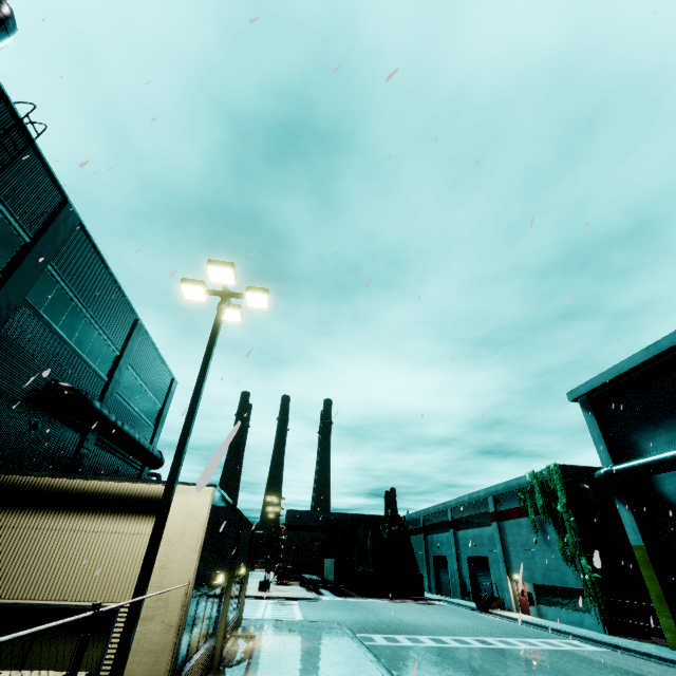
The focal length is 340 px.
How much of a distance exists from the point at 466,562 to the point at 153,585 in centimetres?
4444

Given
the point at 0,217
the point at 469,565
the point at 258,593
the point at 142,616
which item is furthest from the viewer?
the point at 469,565

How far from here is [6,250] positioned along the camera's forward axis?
11.3 metres

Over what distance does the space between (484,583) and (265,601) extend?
21833 mm

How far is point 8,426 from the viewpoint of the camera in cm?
1203

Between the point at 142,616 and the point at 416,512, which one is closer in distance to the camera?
the point at 142,616

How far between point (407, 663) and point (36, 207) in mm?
23829

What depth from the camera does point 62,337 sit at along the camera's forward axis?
14211 mm

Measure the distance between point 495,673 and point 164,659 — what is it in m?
14.7

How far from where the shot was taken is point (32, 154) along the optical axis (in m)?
11.7

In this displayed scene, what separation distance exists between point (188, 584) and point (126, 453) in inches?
650

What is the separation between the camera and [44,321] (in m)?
13.1

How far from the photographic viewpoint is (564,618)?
26188 millimetres

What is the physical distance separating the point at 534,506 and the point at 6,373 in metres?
37.6

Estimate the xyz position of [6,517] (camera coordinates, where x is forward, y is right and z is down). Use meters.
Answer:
(7.91, -7.75, 4.19)

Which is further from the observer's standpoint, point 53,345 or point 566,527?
point 566,527

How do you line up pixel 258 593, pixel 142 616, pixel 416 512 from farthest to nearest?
pixel 416 512 → pixel 258 593 → pixel 142 616

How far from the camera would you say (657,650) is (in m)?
18.7

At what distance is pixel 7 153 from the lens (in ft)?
34.7

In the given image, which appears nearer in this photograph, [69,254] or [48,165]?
[48,165]

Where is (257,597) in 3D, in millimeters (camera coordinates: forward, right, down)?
(34688, -8292, 26612)

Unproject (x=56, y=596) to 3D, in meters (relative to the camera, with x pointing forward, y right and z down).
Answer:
(7.30, -6.08, 5.58)

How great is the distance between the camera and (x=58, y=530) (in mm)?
7910
